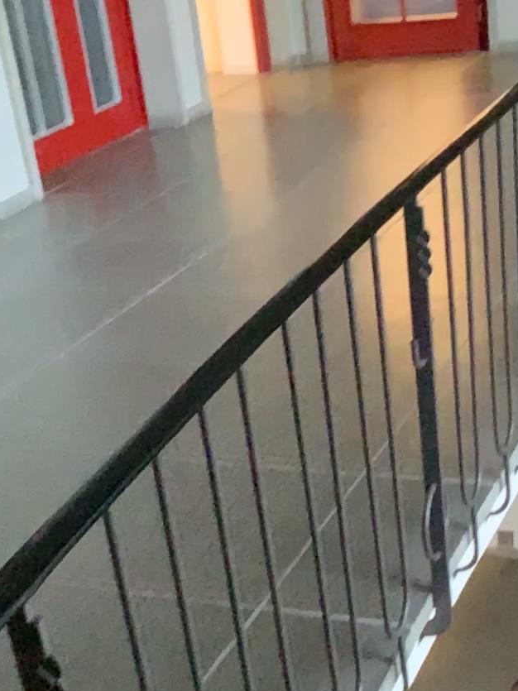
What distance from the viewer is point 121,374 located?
4.28 meters

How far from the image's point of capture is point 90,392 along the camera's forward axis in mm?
4181

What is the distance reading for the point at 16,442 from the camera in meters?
3.91

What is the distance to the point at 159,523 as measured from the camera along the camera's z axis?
1.82 meters
